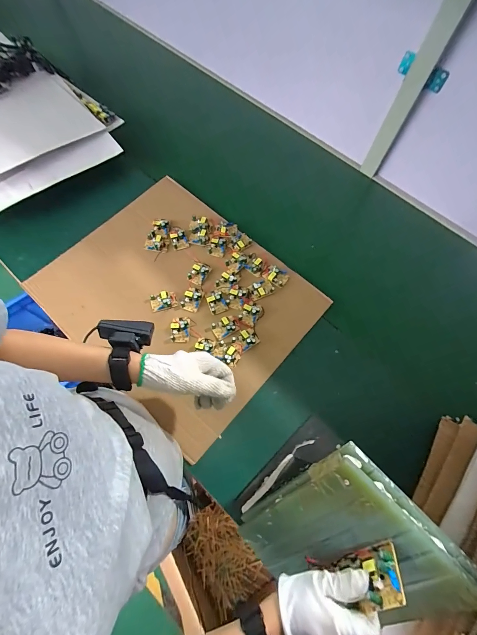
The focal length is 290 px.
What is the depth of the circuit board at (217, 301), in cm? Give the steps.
Endpoints: (213, 291), (222, 313)
Actual size ≈ 4.9 cm
Size in pixels = √((222 − 213)² + (313 − 291)²) = 24 px
Depth = focal length × actual size ÷ size in pixels = 290 × 4.9 ÷ 24 = 59.2 cm
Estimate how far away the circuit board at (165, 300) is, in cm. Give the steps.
Endpoints: (150, 303), (176, 297)
Actual size ≈ 5.5 cm
Size in pixels = √((176 − 150)² + (303 − 297)²) = 27 px
Depth = focal length × actual size ÷ size in pixels = 290 × 5.5 ÷ 27 = 59.1 cm
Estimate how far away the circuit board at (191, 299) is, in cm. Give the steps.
Endpoints: (195, 288), (187, 311)
Actual size ≈ 5.0 cm
Size in pixels = √((195 − 187)² + (311 − 288)²) = 24 px
Depth = focal length × actual size ÷ size in pixels = 290 × 5.0 ÷ 24 = 60.4 cm
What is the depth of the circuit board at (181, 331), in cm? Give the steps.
Endpoints: (180, 317), (180, 343)
Actual size ≈ 5.1 cm
Size in pixels = 343 − 317 = 26 px
Depth = focal length × actual size ÷ size in pixels = 290 × 5.1 ÷ 26 = 56.9 cm
